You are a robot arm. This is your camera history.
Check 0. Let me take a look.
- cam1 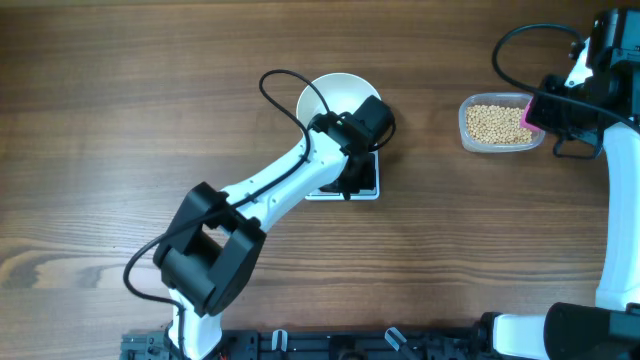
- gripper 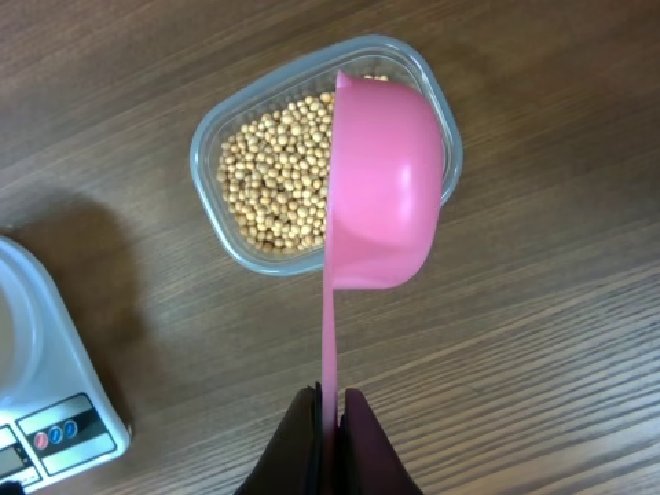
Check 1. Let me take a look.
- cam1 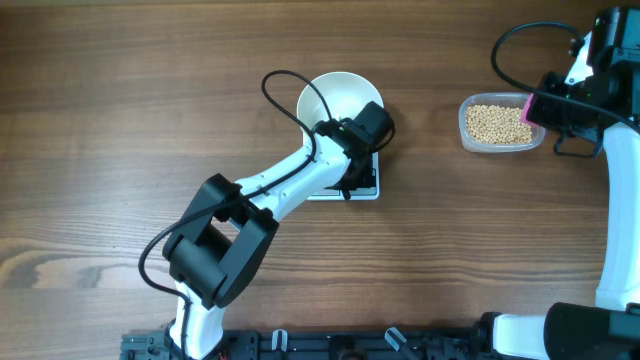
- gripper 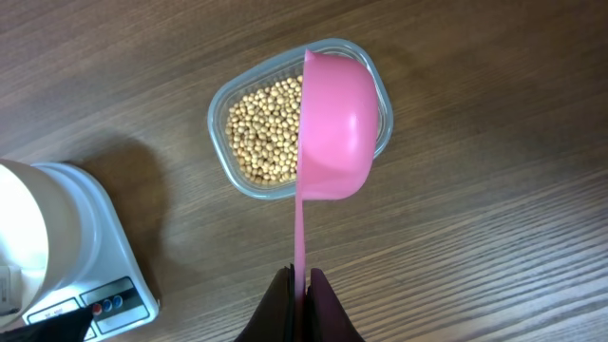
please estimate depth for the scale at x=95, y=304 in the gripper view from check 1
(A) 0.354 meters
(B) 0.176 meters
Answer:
A
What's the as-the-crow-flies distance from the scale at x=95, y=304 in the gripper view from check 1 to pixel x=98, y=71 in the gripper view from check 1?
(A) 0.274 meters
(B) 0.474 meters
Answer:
A
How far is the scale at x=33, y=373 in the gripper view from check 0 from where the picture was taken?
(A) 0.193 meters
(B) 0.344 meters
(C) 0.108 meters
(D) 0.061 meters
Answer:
B
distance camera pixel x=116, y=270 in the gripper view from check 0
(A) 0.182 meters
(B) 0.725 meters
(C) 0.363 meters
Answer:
C
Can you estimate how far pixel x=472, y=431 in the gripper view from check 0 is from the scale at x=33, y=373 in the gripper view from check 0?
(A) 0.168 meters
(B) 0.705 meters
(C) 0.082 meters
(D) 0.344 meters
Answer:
D
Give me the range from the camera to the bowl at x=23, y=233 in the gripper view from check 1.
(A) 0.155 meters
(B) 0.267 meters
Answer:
B
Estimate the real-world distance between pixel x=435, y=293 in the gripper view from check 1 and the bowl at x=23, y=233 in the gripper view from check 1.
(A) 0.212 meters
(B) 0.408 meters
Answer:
B
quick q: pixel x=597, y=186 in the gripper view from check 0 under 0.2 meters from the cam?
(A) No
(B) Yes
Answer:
A
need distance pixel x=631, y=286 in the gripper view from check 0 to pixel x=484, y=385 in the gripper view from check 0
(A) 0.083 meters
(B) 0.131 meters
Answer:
B
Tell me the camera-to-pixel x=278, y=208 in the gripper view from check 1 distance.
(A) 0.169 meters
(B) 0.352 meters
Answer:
B
